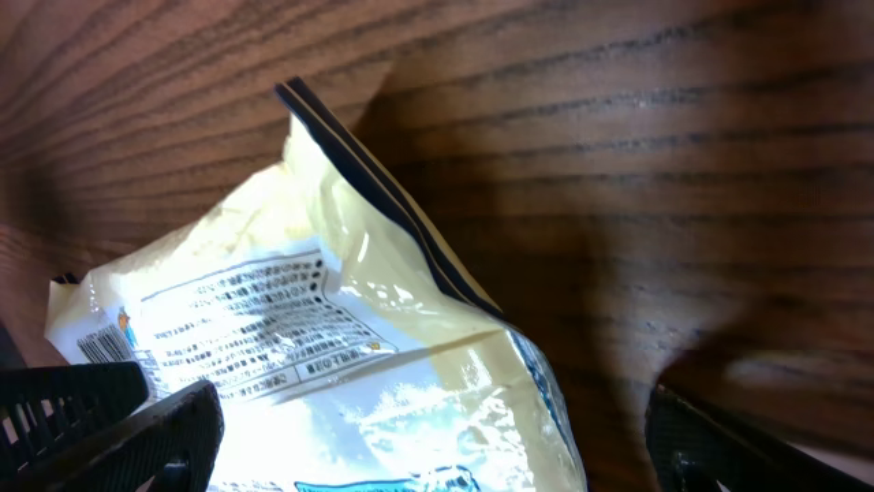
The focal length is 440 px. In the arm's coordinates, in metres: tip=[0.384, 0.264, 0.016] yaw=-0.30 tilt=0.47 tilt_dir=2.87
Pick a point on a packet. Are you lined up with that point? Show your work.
Packet: pixel (307, 301)
Spot straight below the gripper: (441, 393)
Error right in the picture ≈ -0.034 m
Error up in the picture ≈ 0.016 m
Picture right, in the arm's axes = (cos(yaw), sin(yaw)) = (cos(-0.30), sin(-0.30)) = (0.955, -0.296)
Picture up, in the arm's axes = (-sin(yaw), cos(yaw)) = (0.296, 0.955)
Move = error right * picture right + error up * picture up = -0.034 * (0.955, -0.296) + 0.016 * (0.296, 0.955) = (-0.028, 0.025) m
Goal = tip + move = (0.384, 0.264) + (-0.028, 0.025) = (0.356, 0.289) m
Distance to move = sqrt((-0.028)^2 + 0.025^2) = 0.038 m
Lined up (within 0.02 m)? 0.038 >= 0.02, so no
